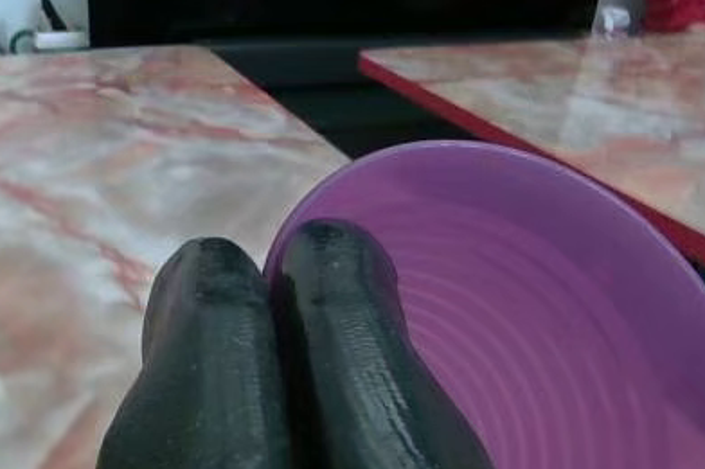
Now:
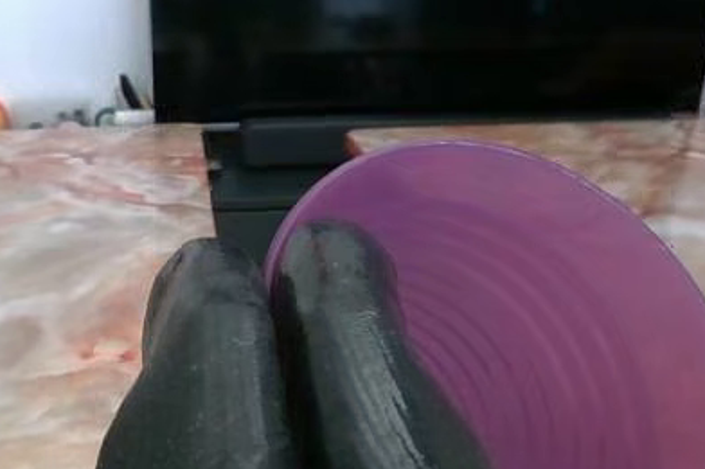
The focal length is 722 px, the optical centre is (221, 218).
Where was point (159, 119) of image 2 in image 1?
[95, 43]
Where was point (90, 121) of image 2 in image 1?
[4, 45]
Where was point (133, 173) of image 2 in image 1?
[194, 105]
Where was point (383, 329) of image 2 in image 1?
on the gripper
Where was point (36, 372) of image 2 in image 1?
hidden
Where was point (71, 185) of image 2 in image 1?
[137, 123]
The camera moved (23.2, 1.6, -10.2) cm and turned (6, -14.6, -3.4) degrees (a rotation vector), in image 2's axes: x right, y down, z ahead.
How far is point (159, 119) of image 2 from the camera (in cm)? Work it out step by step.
Match in image 1: (95, 43)
Lens distortion: small
Corrected for the turn = (95, 43) rotated by (-6, 14.6, 3.4) degrees = (289, 121)
Shift in x = 289 - 159 = 130 px
Pixels from centre = 289 - 221 = 68 px
Depth = (focal length · move right - pixels from centre · move ahead) / shift = (722 · 23.2 - 68 · (-10.2)) / 130 = (16750.4 - (-693.6)) / 130 = 17444 / 130 = 134.2 cm
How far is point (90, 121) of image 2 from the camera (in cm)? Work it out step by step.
Match in image 1: (4, 45)
Lens distortion: small
Corrected for the turn = (4, 45) rotated by (-6, 14.6, 3.4) degrees = (204, 122)
Shift in x = 204 - 90 = 114 px
Pixels from centre = 204 - 221 = -17 px
Depth = (focal length · move right - pixels from centre · move ahead) / shift = (722 · 23.2 - (-17) · (-10.2)) / 114 = (16750.4 - 173.4) / 114 = 16577 / 114 = 145.4 cm
